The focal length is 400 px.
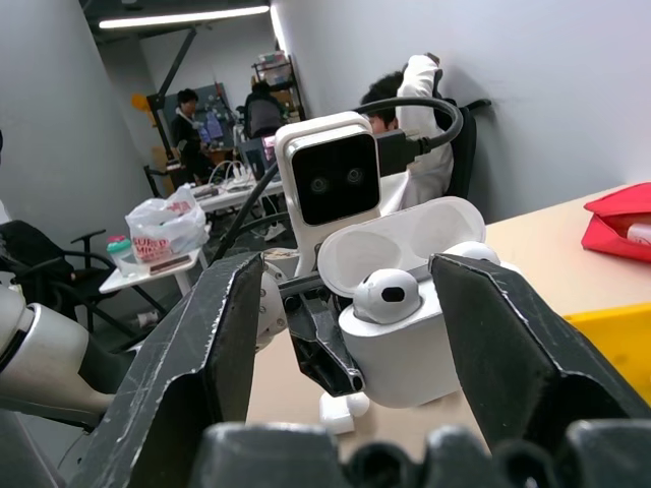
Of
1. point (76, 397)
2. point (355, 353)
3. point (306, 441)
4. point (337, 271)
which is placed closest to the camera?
point (306, 441)

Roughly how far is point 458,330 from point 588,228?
2.042 ft

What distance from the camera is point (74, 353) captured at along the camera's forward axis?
0.280 m

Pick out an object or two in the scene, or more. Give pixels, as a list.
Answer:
- white case (402,352)

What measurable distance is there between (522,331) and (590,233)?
2.079 ft

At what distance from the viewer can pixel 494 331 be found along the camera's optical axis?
7.1 centimetres

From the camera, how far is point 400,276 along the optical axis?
13.2cm

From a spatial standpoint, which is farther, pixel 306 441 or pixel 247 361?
pixel 247 361

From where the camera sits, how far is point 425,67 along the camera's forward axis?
1.301m

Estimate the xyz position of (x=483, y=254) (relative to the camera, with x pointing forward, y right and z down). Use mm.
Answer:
(134, 54, 4)

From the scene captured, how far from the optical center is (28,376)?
0.831 ft

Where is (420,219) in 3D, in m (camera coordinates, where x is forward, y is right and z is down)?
(0.162, 0.039, -0.009)

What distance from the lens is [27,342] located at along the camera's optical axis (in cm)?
25.3

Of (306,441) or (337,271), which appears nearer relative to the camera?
(306,441)

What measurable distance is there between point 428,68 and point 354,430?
1.237m

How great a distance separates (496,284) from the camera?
7.3cm

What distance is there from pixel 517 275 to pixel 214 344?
2.20 inches

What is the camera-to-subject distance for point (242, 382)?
0.238 feet
